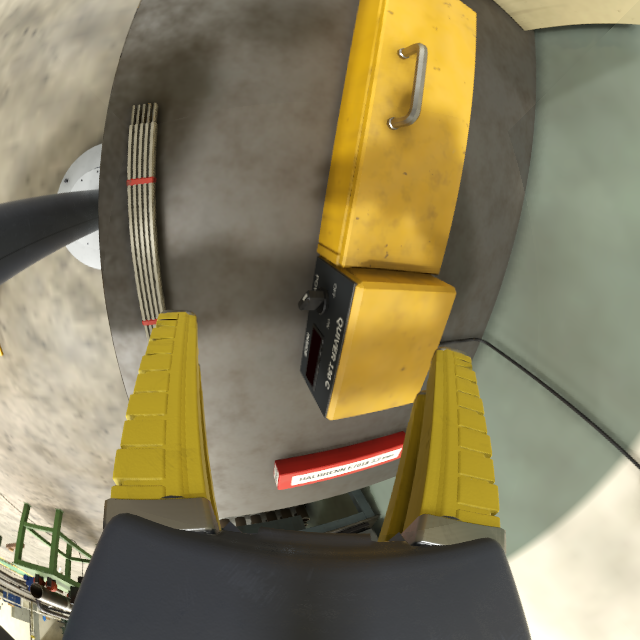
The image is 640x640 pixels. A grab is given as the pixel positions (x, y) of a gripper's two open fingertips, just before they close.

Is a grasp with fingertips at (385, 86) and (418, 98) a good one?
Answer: Yes

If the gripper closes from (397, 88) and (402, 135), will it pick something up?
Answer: No

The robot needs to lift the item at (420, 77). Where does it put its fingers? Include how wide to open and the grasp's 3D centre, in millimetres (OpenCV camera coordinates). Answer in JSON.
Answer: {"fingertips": [[378, 101], [419, 121]], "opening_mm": 57, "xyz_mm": [86, -223, 231]}

